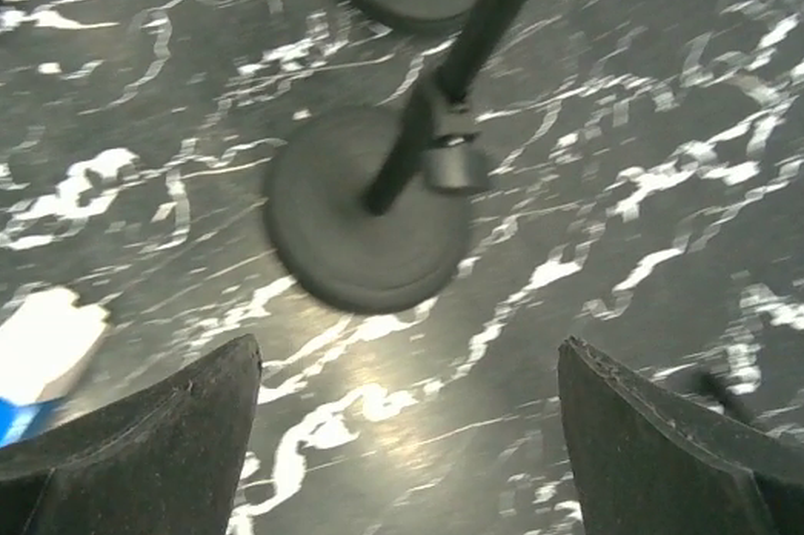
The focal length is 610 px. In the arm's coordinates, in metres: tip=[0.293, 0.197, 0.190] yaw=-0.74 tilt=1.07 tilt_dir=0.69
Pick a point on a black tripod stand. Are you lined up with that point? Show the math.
Black tripod stand: pixel (372, 234)
Spot straight below the gripper: (325, 369)
Gap right in the image ≈ 0.021 m
Gap up in the image ≈ 0.072 m
Image right, in the arm's axes = (cos(yaw), sin(yaw)) = (cos(-0.74), sin(-0.74)) = (0.738, -0.674)
Image up, in the arm's axes = (-sin(yaw), cos(yaw)) = (0.674, 0.738)
Move = gap right · image right + gap up · image up = 0.021 · (0.738, -0.674) + 0.072 · (0.674, 0.738) = (0.064, 0.039) m
New position = tip + move = (0.293, 0.197) + (0.064, 0.039) = (0.357, 0.236) m
Distance to move = √(0.064² + 0.039²) = 0.075 m
Lined up (within 0.02 m)? 0.075 ≥ 0.02, so no
